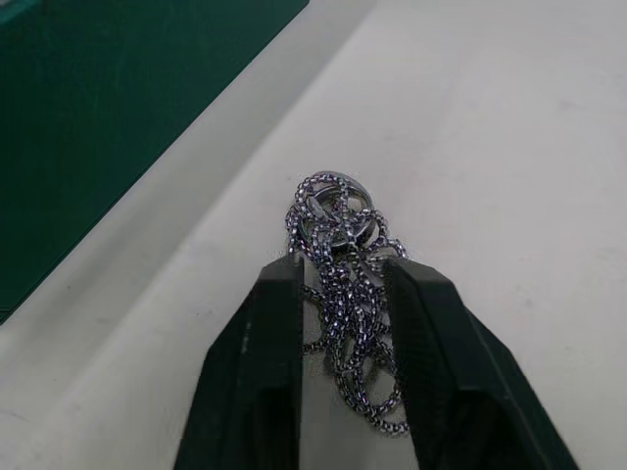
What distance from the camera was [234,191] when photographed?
12.7cm

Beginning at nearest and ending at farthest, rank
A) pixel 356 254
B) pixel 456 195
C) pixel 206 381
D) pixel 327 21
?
1. pixel 206 381
2. pixel 356 254
3. pixel 456 195
4. pixel 327 21

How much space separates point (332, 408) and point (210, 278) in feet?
0.165

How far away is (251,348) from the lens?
0.214 ft

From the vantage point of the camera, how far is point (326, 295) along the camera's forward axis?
0.341 ft

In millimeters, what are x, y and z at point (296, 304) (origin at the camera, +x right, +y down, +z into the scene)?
(-3, 14, 74)

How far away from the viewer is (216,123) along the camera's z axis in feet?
0.453

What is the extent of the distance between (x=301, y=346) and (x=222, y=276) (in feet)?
0.167

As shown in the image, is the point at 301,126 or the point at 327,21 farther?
the point at 327,21

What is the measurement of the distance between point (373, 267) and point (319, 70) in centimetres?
9.2

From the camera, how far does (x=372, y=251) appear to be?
0.112 meters

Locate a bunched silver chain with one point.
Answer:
(338, 220)

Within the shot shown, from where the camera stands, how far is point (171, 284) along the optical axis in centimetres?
11.2

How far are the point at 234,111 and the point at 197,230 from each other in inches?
1.97

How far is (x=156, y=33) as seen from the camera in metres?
0.096

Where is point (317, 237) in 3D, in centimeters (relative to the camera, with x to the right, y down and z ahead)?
(0.1, 0.1, 11.1)

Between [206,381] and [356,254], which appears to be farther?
[356,254]

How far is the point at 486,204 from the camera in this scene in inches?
5.07
